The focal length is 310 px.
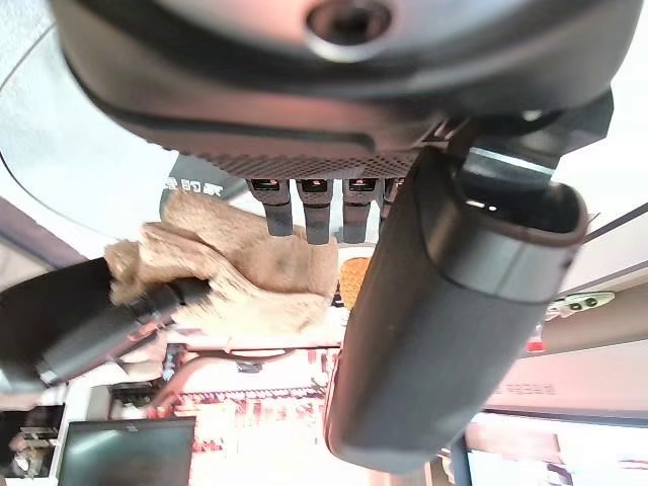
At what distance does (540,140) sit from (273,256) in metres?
0.220

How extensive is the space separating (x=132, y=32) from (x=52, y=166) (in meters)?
0.505

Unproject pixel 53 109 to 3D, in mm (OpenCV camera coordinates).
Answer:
(-303, -156, 318)

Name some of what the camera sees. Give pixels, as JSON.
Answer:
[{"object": "cloth", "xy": [243, 278]}]

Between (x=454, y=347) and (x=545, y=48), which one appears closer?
(x=545, y=48)

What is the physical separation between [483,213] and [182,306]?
0.820 feet

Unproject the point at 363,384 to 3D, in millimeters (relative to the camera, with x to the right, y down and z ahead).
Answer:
(5, 32, 79)

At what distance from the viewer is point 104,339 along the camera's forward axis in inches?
9.16

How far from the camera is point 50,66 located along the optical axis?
281 millimetres

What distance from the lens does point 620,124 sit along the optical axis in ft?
1.146

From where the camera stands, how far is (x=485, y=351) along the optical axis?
6.4cm

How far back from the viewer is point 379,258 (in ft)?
0.243

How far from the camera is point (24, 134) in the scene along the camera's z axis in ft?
1.125

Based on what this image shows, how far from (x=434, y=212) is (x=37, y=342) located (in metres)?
0.295

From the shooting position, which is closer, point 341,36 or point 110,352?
point 341,36

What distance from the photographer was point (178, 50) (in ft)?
0.151

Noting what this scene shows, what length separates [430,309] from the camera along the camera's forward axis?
6.0cm

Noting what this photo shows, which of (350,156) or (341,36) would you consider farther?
(350,156)
